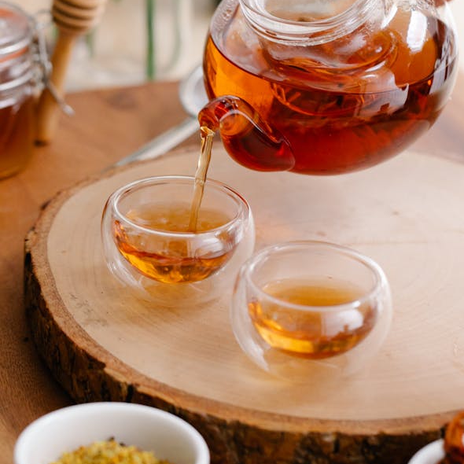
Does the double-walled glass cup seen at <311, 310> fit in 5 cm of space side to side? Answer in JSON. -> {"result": false}
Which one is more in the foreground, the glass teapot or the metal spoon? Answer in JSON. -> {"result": "glass teapot"}
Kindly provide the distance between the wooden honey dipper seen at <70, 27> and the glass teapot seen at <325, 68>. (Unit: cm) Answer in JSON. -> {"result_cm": 23.0}
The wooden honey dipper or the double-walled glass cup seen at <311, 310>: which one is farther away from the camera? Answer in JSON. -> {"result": "wooden honey dipper"}
